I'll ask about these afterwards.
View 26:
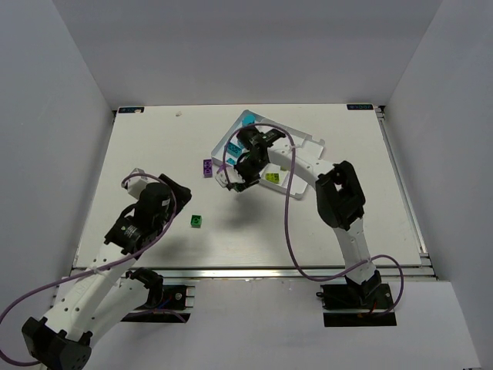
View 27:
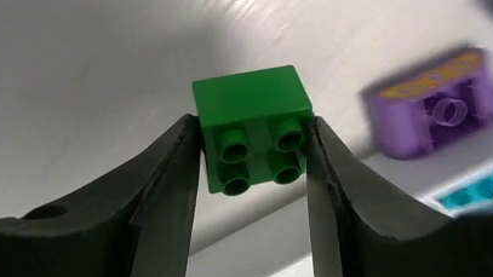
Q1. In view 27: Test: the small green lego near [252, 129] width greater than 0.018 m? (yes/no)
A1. Yes.

